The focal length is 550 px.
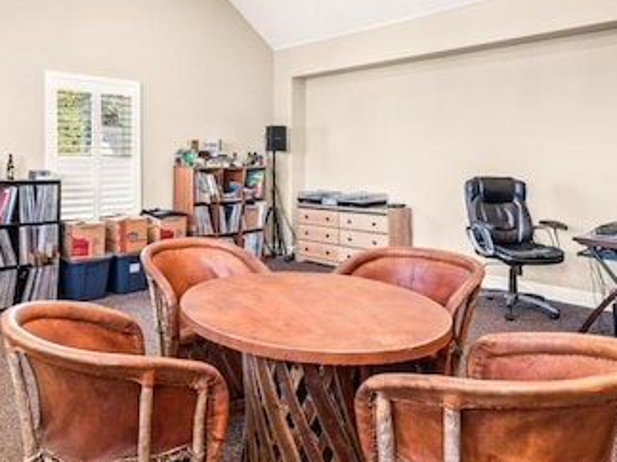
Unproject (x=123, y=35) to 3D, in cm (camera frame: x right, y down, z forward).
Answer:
(-187, -199, 519)

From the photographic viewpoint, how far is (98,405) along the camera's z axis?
1316mm

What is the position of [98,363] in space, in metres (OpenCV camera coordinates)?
(-0.47, 0.29, 1.20)

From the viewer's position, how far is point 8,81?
4.31 m

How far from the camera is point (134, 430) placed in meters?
1.37

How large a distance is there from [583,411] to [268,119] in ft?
19.9

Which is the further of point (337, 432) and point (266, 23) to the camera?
point (266, 23)

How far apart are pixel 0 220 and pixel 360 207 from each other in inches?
142

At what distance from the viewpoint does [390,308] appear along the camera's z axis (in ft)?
6.85

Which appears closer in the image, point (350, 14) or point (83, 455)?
point (83, 455)

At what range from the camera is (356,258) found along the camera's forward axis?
2808mm

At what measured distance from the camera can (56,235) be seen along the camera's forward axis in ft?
14.5

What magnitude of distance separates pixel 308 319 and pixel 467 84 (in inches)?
176

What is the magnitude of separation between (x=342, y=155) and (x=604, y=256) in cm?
299

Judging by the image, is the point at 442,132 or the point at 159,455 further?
the point at 442,132

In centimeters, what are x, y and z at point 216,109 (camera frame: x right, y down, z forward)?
(-107, -141, 623)

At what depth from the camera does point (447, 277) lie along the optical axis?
2.62m

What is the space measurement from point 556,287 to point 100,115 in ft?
14.6

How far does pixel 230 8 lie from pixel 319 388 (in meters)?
5.54

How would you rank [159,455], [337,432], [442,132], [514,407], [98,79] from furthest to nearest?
[442,132]
[98,79]
[337,432]
[159,455]
[514,407]

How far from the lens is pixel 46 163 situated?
15.3 ft

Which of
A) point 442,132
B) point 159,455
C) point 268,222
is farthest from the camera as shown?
point 268,222

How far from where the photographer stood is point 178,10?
5.71 metres
